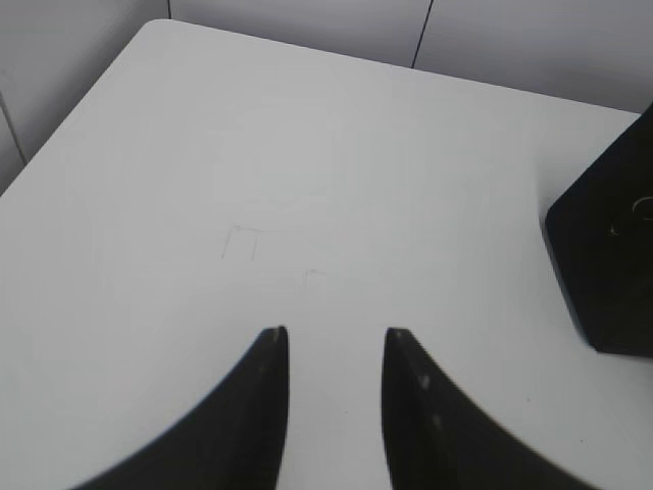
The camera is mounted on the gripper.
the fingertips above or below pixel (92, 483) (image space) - above
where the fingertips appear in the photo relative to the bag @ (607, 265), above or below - below
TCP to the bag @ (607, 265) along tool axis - 0.245 m
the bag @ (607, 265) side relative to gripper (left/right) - right
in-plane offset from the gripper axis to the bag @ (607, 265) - right: 0.204 m, down: 0.084 m
